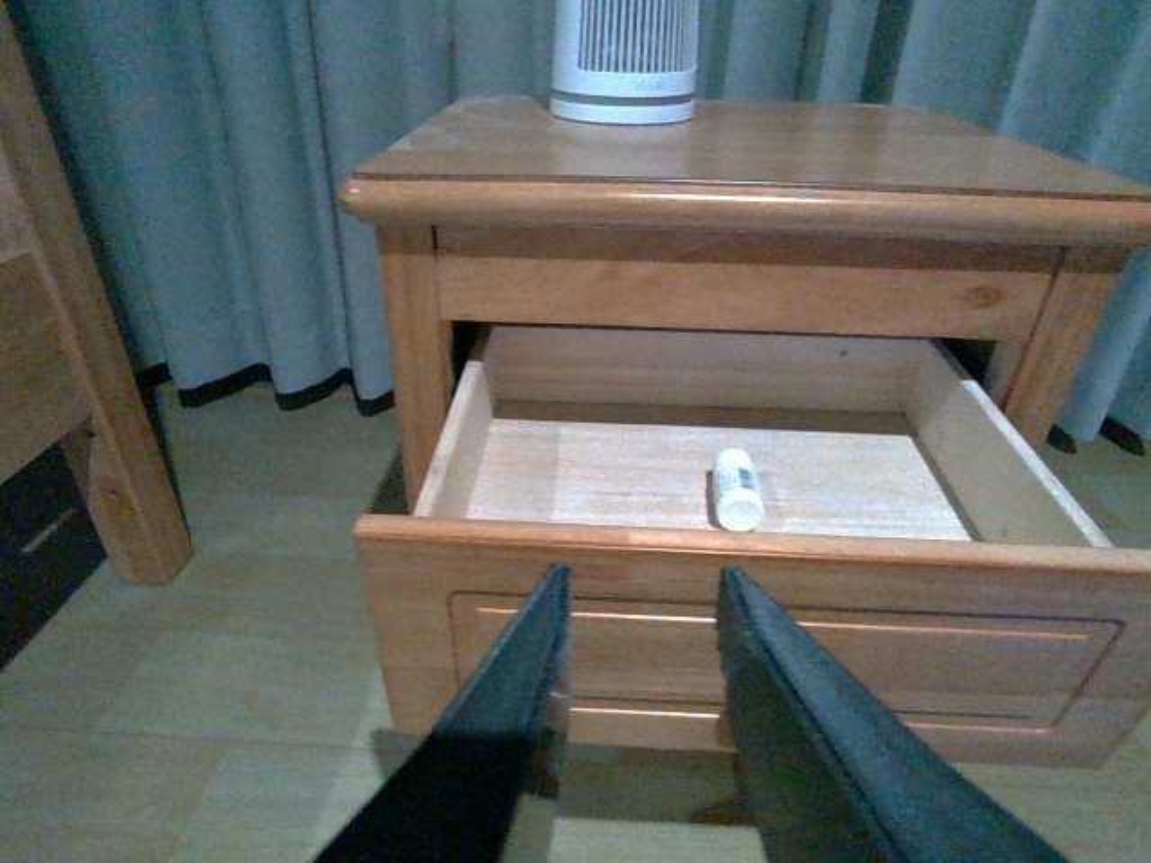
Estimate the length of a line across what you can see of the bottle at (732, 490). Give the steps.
True size: about 2.8 cm
Endpoints: (712, 494), (757, 486)
Size in pixels = sqrt((757 - 712)^2 + (494 - 486)^2) = 46 px
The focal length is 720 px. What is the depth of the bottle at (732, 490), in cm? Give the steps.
Distance from the camera = focal length * true size / size in pixels = 720 * 2.8 / 46 = 43.8 cm
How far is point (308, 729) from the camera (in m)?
0.65
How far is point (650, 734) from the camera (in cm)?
36.0
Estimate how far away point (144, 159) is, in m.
0.93
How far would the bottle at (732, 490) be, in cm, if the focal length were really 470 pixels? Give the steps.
Distance from the camera = focal length * true size / size in pixels = 470 * 2.8 / 46 = 28.6 cm
